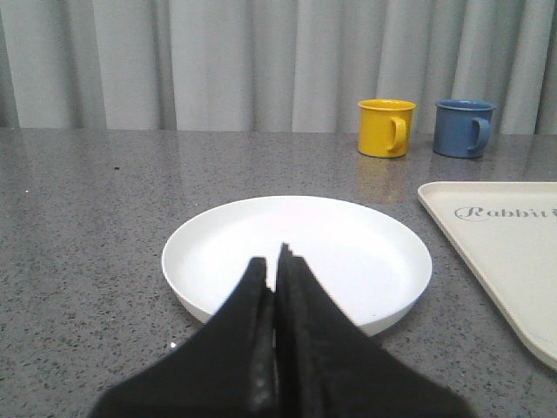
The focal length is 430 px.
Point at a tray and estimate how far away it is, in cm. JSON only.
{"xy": [505, 236], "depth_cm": 35.2}
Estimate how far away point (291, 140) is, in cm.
67.2
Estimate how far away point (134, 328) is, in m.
0.25
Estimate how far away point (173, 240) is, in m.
0.31
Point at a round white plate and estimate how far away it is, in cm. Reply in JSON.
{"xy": [348, 252], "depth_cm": 33.2}
